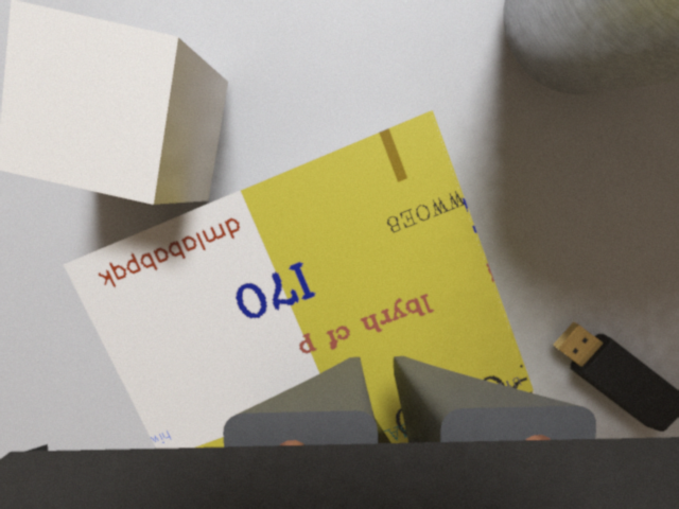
Judging from the image, how far is point (641, 156) from the block near (108, 107) (centimeters)? Return JSON.
Answer:
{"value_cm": 17.8}
Quick one: depth of the book near (302, 288) (centimeters)? Return JSON.
Answer:
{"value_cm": 14.1}
What's the camera's distance to the block near (108, 107) (centimeters)? Return JSON.
Answer:
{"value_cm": 11.2}
Can you tell how far point (225, 35) is from the camera (centimeters)? Return JSON.
Answer:
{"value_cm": 15.0}
Estimate the camera's range to the USB stick near (621, 376). Use centimeters. Return JSON.
Answer:
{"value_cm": 15.5}
Tell me the distance from the viewpoint to point (483, 153). Use centimeters. Return JSON.
Answer:
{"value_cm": 15.4}
What distance separates point (641, 156) from the camera (centimeters)? Return JSON.
Answer:
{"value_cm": 15.2}
